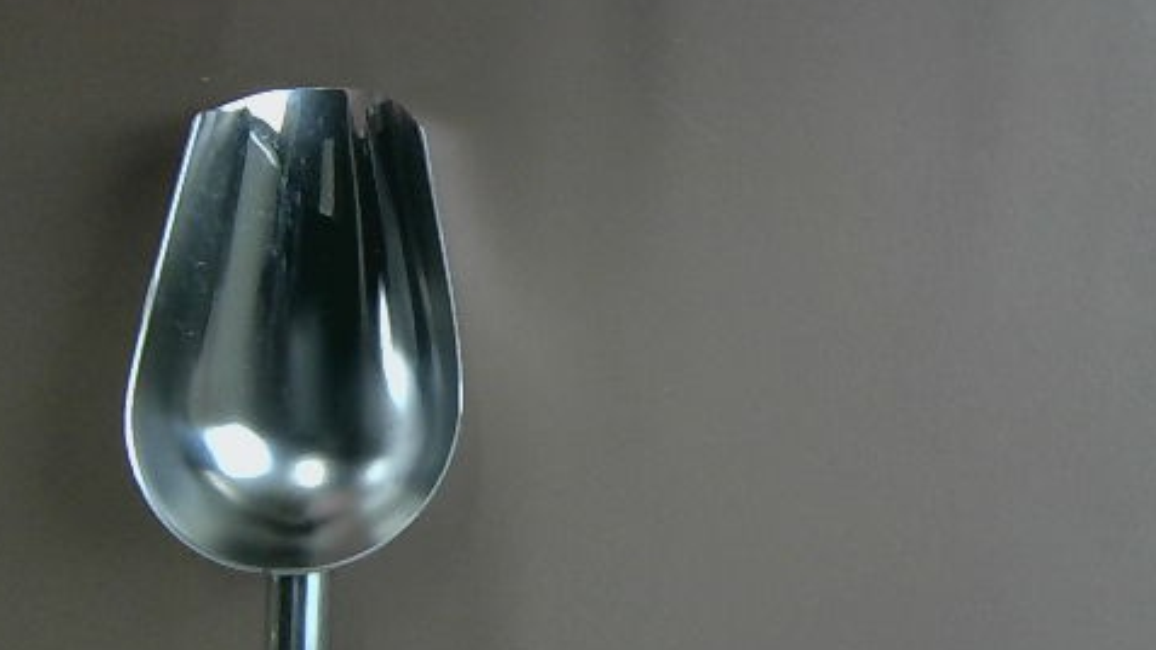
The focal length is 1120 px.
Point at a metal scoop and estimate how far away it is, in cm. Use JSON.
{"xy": [294, 338], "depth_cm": 34.6}
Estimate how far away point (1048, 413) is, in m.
0.38
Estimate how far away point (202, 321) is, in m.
0.34
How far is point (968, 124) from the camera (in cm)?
37.2
